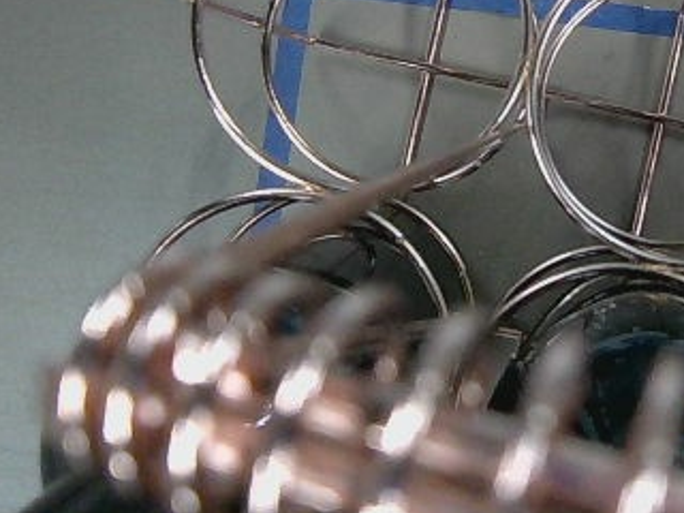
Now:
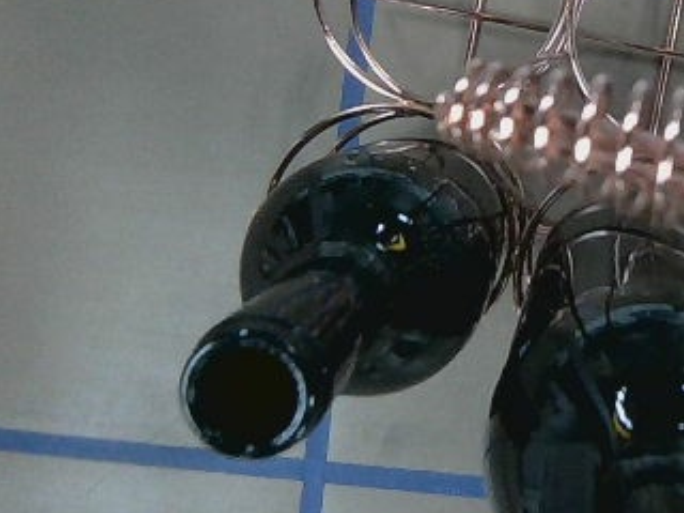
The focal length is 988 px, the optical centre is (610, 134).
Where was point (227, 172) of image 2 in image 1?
[118, 253]
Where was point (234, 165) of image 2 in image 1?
[126, 245]
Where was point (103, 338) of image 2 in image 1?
out of view
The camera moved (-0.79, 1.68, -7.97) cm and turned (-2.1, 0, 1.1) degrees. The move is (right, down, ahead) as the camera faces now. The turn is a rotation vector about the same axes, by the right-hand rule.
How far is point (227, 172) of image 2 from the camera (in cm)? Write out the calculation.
Same point in image 1: (118, 253)
Lens distortion: small
Corrected for the turn = (118, 253) rotated by (2.1, 0, -1.1) degrees = (122, 226)
Shift in x = 122 - 227 = -105 px
Pixels from centre = 122 - 610 = -488 px
Depth = (focal length · move right - pixels from centre · move ahead) / shift = (988 · (-0.79) - (-488) · (-7.97)) / (-105) = (-780.52 - 3889.36) / (-105) = -4669.88 / (-105) = 44.5 cm
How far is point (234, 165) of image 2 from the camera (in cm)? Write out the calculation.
Same point in image 1: (126, 245)
Lens distortion: small
Corrected for the turn = (126, 245) rotated by (2.1, 0, -1.1) degrees = (130, 218)
Shift in x = 130 - 234 = -104 px
Pixels from centre = 130 - 610 = -480 px
Depth = (focal length · move right - pixels from centre · move ahead) / shift = (988 · (-0.79) - (-480) · (-7.97)) / (-104) = (-780.52 - 3825.6) / (-104) = -4606.12 / (-104) = 44.3 cm
